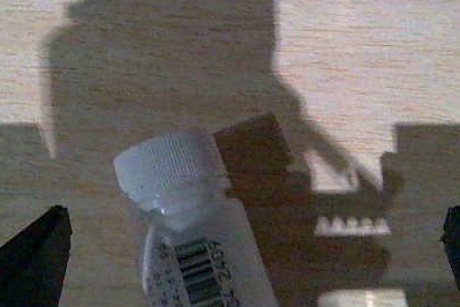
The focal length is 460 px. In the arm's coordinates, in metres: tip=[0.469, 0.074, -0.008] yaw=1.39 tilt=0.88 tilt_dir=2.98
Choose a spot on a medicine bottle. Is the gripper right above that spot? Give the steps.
Medicine bottle: at (200, 277)
Going straight down, the gripper lands at: (252, 226)
Gap right in the picture ≈ -0.011 m
Gap up in the picture ≈ -0.011 m
Picture right, in the arm's axes = (cos(yaw), sin(yaw)) = (cos(1.39), sin(1.39)) = (0.180, 0.984)
Picture up, in the arm's axes = (-sin(yaw), cos(yaw)) = (-0.984, 0.180)
Move = gap right * picture right + gap up * picture up = -0.011 * (0.180, 0.984) + (-0.011) * (-0.984, 0.180) = (0.009, -0.013) m
Goal = tip + move = (0.469, 0.074) + (0.009, -0.013) = (0.478, 0.061) m
Length of the move = sqrt(0.009^2 + (-0.013)^2) = 0.016 m
Lined up (within 0.02 m)? 0.016 < 0.02, so yes
